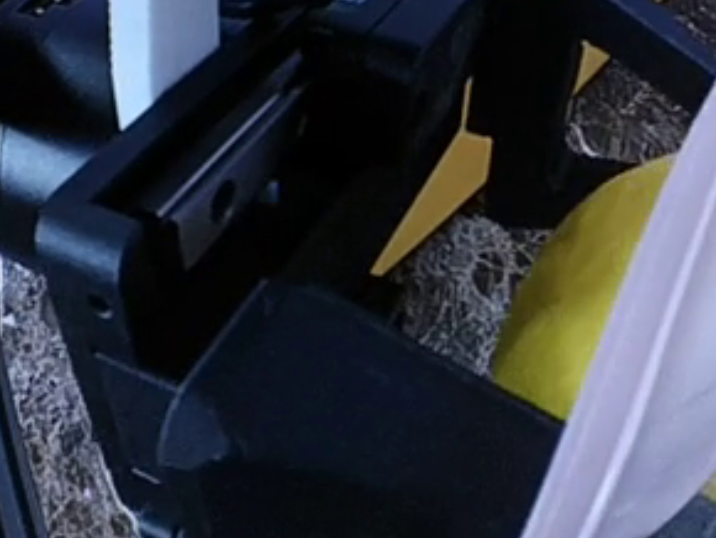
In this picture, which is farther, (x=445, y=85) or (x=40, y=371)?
(x=40, y=371)

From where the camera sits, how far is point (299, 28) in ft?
0.39

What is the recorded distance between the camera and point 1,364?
518 mm

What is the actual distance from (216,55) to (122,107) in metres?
0.02

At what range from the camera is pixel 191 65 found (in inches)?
4.45

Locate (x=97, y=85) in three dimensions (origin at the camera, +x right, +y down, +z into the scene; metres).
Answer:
(-0.040, -0.027, 0.123)

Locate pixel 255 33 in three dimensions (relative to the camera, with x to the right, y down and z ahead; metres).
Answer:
(-0.015, -0.033, 0.117)

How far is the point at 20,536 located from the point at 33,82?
0.42 metres

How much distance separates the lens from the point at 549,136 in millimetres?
168

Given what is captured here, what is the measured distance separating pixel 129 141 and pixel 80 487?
0.40 metres

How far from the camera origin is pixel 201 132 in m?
0.10

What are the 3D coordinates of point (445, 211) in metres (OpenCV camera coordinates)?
(0.037, -0.025, 0.358)

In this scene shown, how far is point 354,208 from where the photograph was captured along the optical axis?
0.13 metres

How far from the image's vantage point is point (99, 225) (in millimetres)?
90

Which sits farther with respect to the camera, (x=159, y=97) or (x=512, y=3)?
(x=512, y=3)

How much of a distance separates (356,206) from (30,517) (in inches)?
16.40

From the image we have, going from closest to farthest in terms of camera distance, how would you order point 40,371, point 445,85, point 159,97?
point 159,97 → point 445,85 → point 40,371

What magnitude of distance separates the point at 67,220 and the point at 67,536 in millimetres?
409

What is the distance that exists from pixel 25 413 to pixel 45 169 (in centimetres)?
41.3

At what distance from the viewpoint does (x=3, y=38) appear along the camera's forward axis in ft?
0.42

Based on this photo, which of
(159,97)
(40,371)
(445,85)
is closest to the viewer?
(159,97)

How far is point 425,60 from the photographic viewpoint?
119 mm

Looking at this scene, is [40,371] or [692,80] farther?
[40,371]
